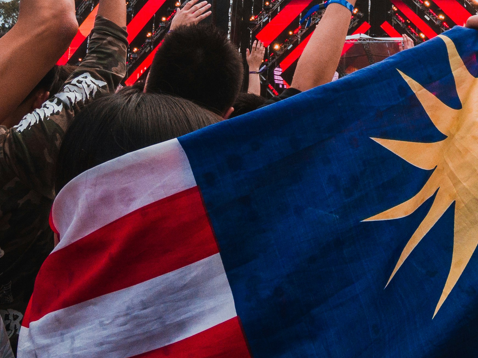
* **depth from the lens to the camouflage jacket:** 1.20 meters
